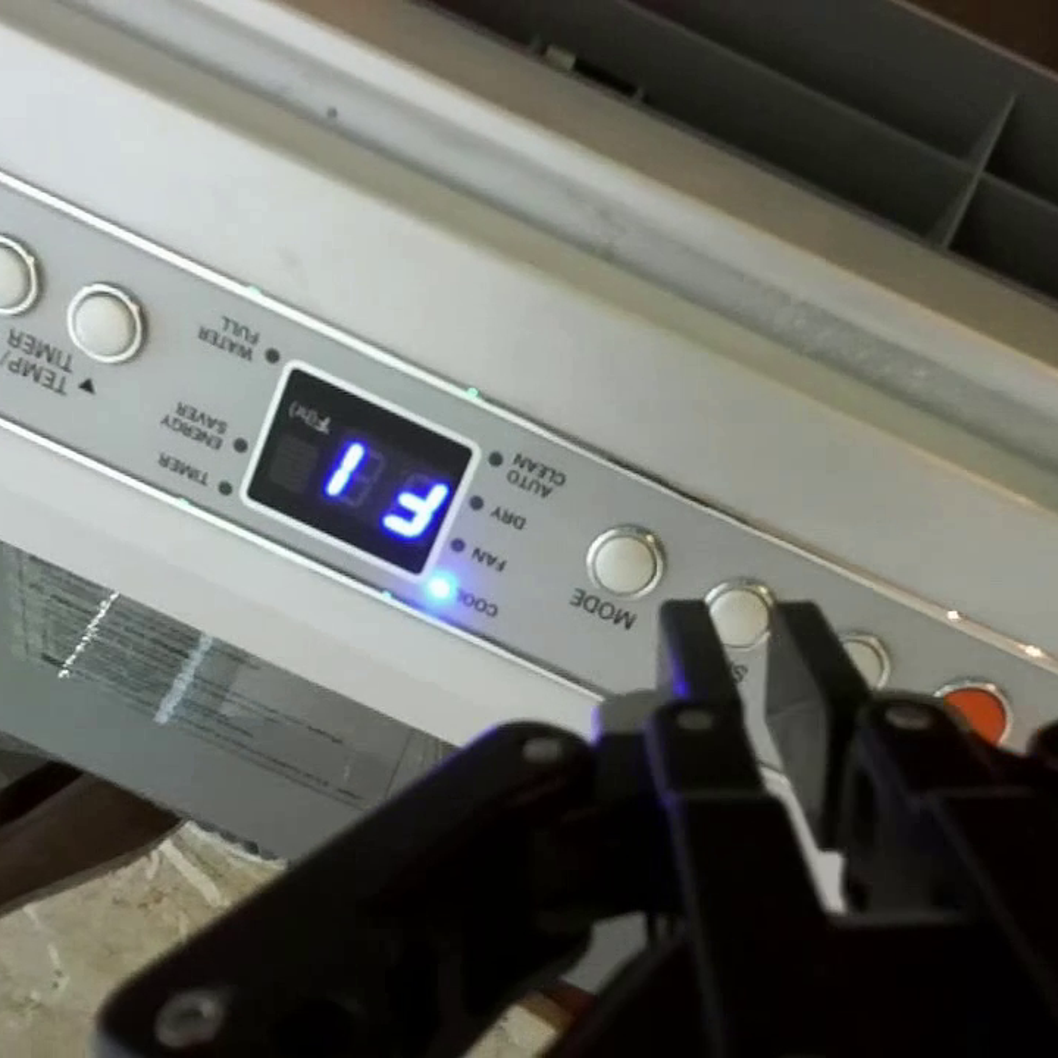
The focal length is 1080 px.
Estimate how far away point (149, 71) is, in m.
0.208
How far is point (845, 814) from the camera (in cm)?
13.5
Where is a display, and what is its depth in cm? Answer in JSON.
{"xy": [357, 472], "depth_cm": 22.1}
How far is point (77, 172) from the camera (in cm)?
20.9
